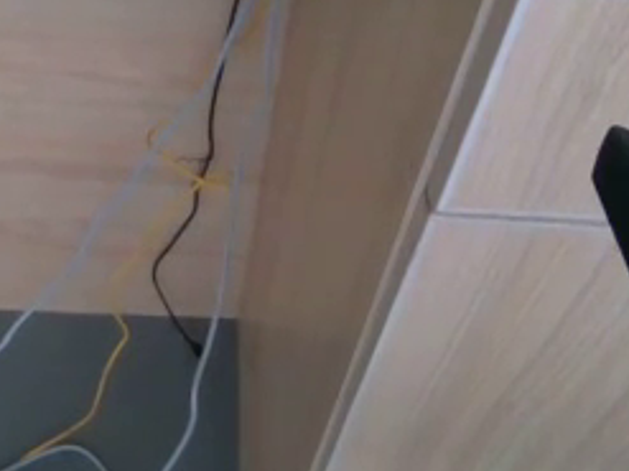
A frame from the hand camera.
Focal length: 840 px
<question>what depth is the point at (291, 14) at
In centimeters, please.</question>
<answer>81.5cm</answer>
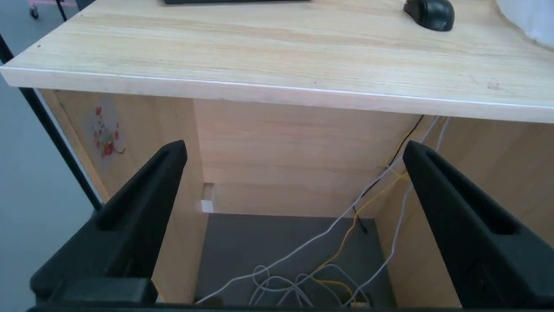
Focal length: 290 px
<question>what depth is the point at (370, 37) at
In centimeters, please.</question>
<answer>36.4cm</answer>
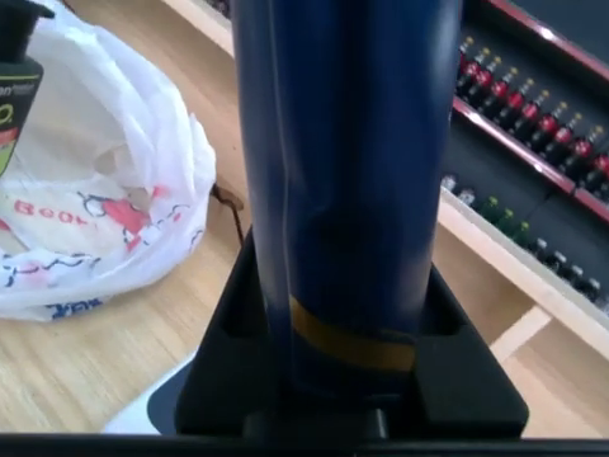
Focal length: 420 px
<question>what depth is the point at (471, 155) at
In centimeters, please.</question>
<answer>184.2cm</answer>
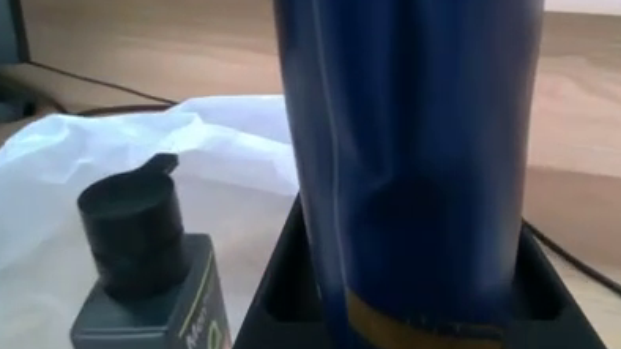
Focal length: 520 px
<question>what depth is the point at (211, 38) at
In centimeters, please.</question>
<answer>52.2cm</answer>
